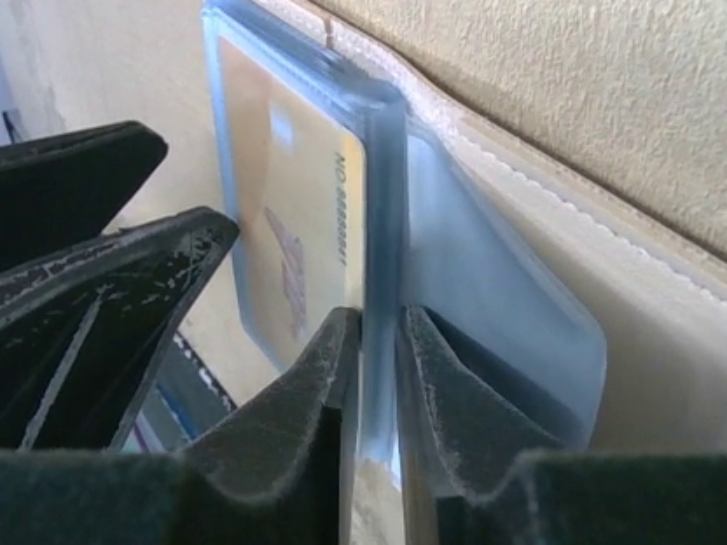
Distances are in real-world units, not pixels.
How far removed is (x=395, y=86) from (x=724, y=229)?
0.206ft

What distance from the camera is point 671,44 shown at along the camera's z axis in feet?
0.270

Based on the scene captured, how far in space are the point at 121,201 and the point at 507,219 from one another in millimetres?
136

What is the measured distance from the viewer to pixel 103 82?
335 millimetres

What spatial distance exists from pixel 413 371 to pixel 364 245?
0.123ft

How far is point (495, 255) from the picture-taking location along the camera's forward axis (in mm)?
119

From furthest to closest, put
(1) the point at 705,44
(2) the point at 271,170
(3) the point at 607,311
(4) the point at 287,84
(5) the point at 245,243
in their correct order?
(5) the point at 245,243 > (2) the point at 271,170 > (4) the point at 287,84 > (3) the point at 607,311 > (1) the point at 705,44

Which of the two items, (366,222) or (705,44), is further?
(366,222)

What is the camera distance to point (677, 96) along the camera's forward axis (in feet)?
0.276

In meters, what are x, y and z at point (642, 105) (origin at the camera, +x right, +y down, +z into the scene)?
(0.033, -0.020, 0.089)

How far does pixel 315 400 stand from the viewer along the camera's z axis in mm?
95

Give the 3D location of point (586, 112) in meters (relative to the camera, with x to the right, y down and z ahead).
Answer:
(0.029, -0.021, 0.097)

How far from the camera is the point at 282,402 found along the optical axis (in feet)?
0.312

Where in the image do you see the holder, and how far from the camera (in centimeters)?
[678,315], 9.2 centimeters

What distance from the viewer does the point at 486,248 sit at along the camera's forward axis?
0.120 metres

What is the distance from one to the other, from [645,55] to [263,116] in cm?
9.2

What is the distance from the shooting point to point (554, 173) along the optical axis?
0.104m

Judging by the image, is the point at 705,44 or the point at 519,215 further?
the point at 519,215
